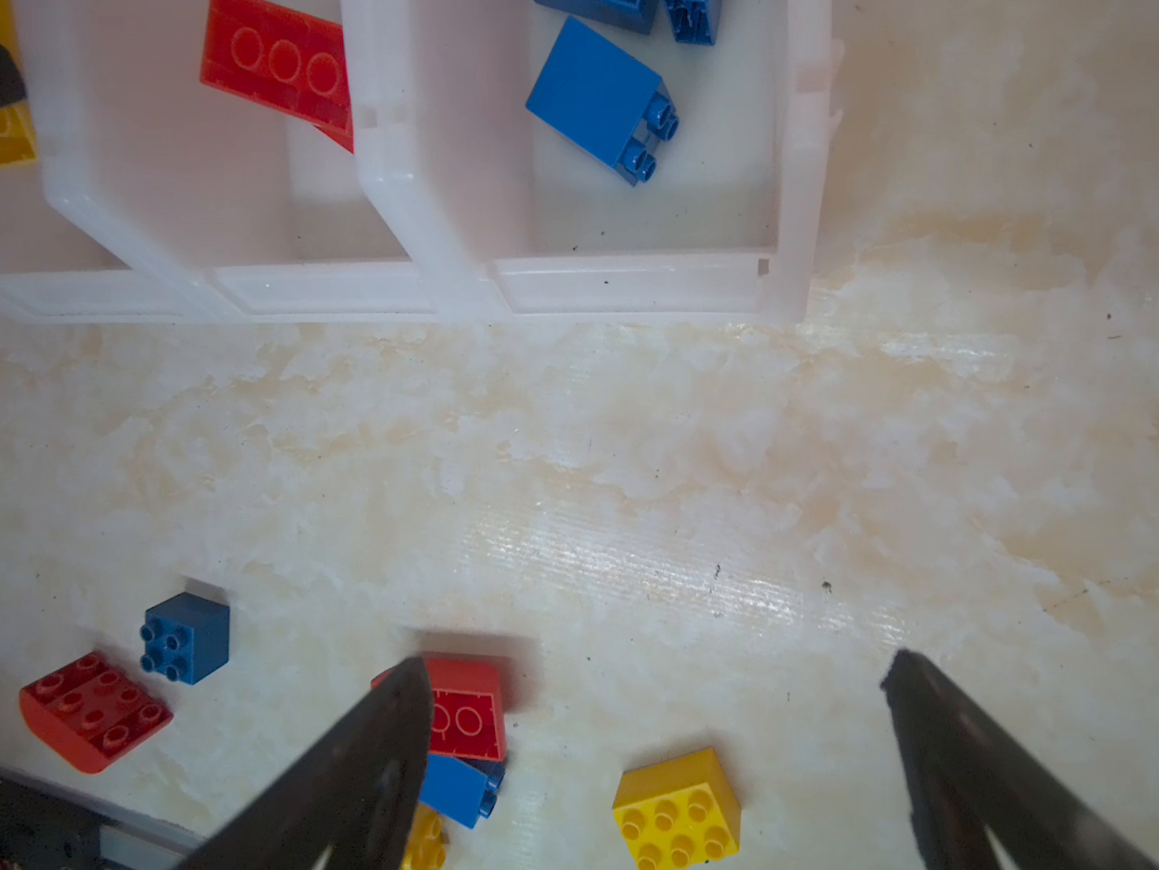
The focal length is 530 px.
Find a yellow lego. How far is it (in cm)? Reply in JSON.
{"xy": [676, 806], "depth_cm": 22.6}
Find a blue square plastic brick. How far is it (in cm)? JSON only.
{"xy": [597, 94], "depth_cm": 17.9}
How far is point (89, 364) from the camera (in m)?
0.287
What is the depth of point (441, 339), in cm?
24.2
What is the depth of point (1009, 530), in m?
0.203
